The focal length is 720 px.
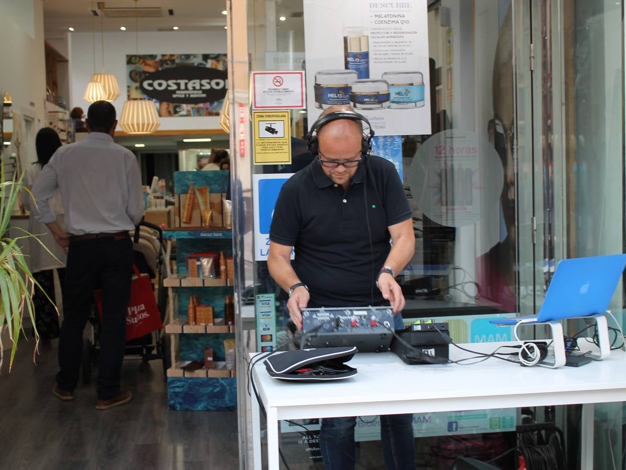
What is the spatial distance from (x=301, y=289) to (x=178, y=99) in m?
11.2

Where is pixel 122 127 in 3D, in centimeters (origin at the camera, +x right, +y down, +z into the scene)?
(-263, -148, 988)

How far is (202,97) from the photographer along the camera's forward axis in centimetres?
1291

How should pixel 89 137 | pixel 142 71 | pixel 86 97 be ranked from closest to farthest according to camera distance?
pixel 89 137
pixel 86 97
pixel 142 71

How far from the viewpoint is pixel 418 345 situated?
7.05 ft

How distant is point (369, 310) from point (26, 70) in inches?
273

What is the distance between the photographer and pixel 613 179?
296cm

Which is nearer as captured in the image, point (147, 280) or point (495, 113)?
point (495, 113)

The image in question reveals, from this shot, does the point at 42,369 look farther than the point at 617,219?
Yes

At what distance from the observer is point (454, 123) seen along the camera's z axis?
128 inches

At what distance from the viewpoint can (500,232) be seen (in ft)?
10.9

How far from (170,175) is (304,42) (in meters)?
16.7

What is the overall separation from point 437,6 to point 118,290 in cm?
236

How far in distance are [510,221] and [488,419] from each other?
0.92 metres

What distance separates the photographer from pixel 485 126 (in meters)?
3.29

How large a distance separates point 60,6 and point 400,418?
915 centimetres

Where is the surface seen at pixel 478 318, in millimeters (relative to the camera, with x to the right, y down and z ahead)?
(756, 381, 3268)

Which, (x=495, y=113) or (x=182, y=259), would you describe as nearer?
(x=495, y=113)

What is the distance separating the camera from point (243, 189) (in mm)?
3105

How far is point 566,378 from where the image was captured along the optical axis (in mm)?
1940

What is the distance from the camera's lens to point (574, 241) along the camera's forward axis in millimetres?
3223

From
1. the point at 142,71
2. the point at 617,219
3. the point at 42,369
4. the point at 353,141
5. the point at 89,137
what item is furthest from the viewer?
the point at 142,71

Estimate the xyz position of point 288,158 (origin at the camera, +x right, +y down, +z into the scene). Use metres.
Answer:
(-0.11, -0.33, 3.13)
